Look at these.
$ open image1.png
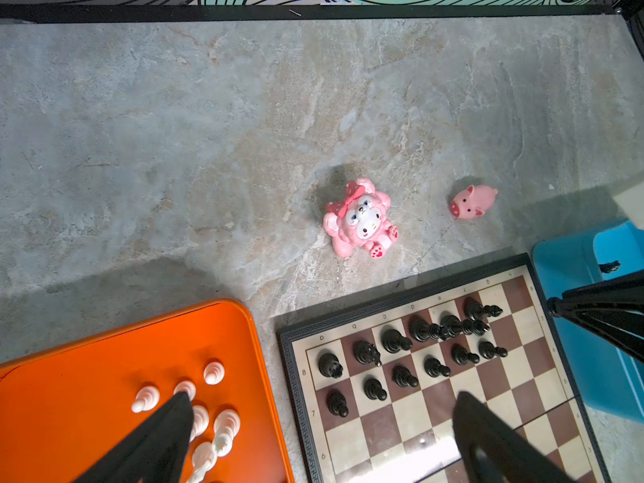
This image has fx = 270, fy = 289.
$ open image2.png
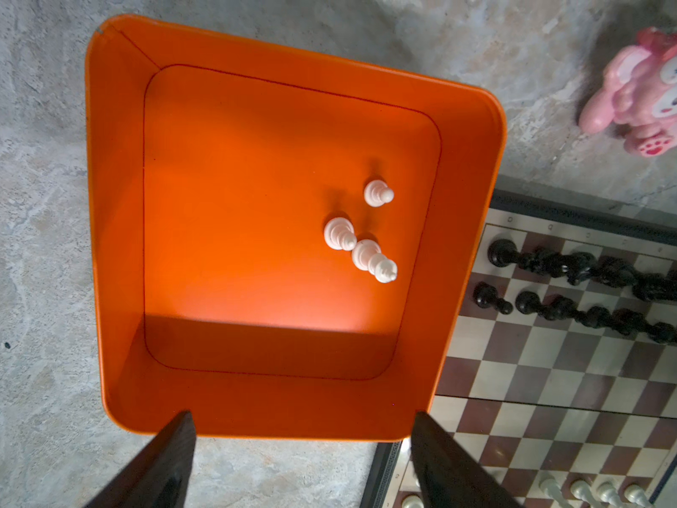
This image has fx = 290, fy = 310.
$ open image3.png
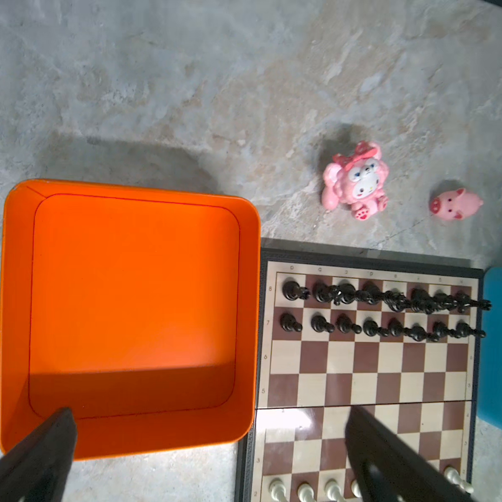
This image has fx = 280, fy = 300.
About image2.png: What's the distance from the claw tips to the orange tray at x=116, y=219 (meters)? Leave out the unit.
0.126

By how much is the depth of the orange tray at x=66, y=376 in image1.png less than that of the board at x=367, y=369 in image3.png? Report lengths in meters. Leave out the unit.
0.098

